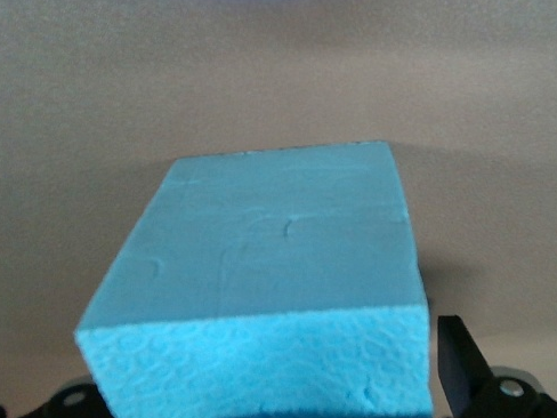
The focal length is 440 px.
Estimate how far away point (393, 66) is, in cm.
11.4
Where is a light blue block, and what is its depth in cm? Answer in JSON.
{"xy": [260, 296], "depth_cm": 7.4}
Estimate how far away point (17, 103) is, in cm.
11.3
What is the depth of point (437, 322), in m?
0.146
